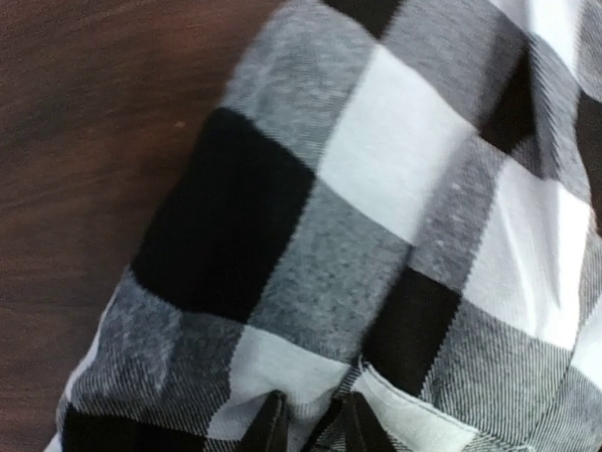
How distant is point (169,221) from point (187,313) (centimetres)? approx 2.6 cm
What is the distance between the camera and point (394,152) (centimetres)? About 8.8 cm from the camera.
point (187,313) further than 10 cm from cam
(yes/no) No
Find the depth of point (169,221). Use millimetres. I'd estimate 86 mm.
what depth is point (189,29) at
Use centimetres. About 8.3 cm from the camera.
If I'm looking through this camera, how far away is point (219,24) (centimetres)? Point (219,24) sits about 8.4 cm away.
